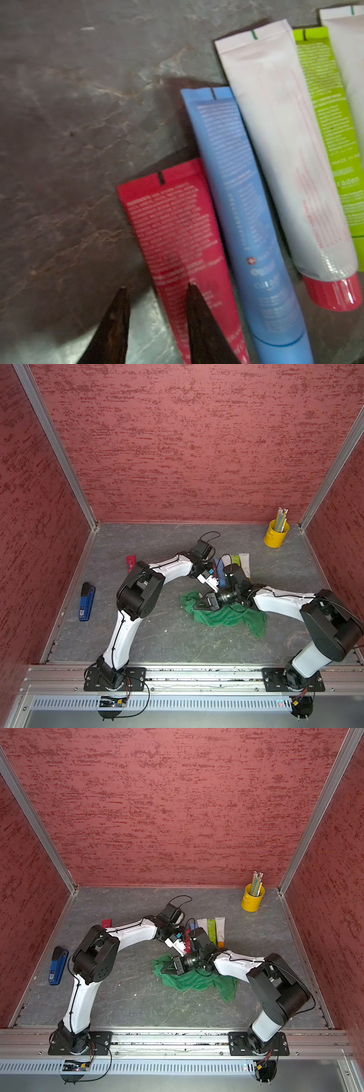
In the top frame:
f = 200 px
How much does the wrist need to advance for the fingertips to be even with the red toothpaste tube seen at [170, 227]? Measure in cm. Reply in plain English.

In the pointing direction, the distance still to close between the jaws and the red toothpaste tube seen at [170, 227] is 1.5 cm.

